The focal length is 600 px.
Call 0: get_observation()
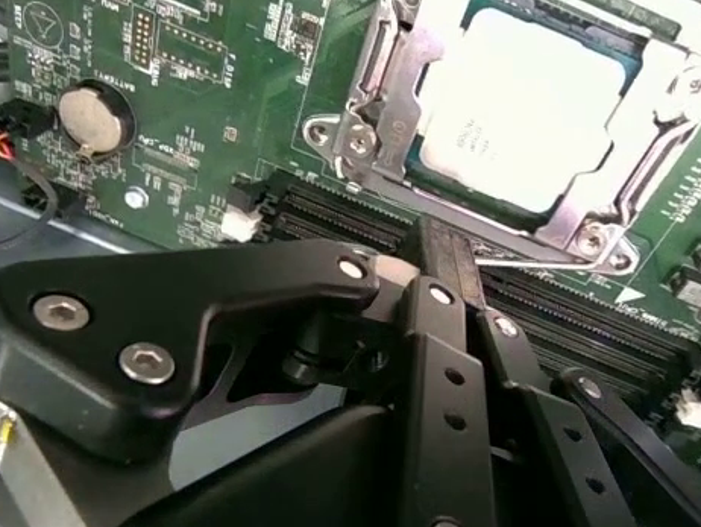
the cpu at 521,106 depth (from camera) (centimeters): 14.8
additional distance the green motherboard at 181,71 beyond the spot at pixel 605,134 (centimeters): 3.0
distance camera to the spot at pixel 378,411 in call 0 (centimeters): 9.0
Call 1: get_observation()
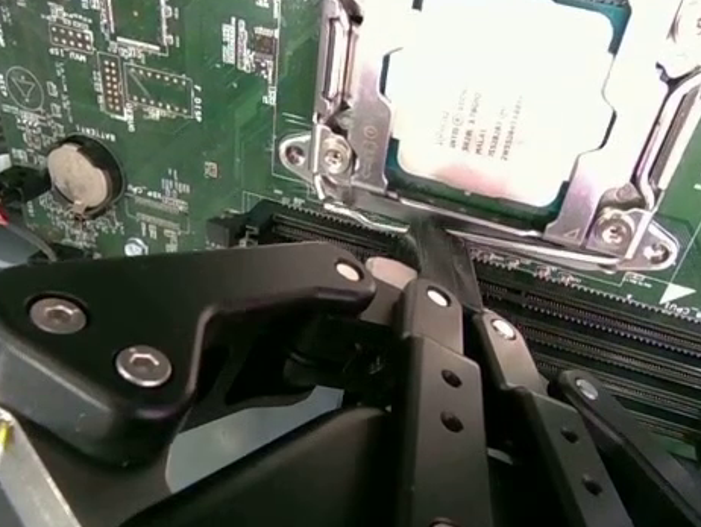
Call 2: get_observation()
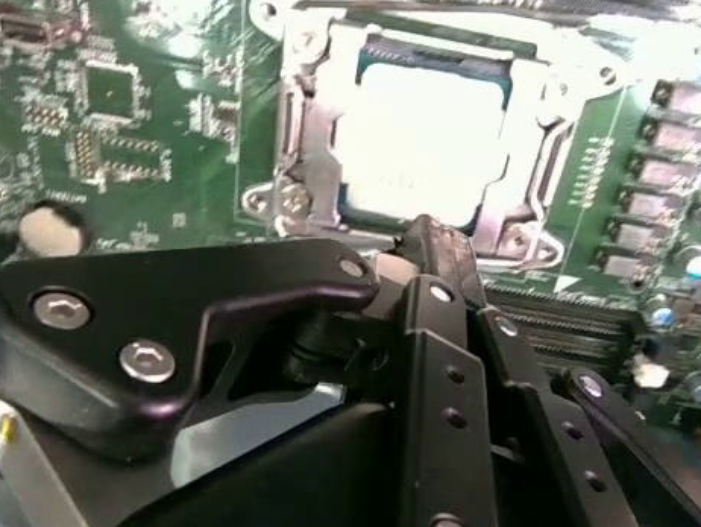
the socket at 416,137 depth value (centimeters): 17.1
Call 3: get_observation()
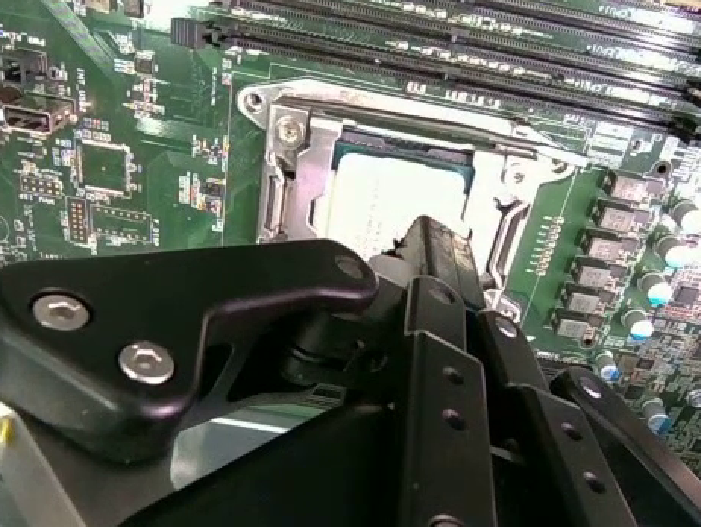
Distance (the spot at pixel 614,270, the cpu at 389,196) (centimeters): 8.2
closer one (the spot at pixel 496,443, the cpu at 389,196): spot at pixel 496,443
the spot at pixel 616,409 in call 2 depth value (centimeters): 11.6
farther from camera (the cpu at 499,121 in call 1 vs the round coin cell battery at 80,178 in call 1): round coin cell battery
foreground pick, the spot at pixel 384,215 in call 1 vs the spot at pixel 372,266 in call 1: spot at pixel 372,266 in call 1
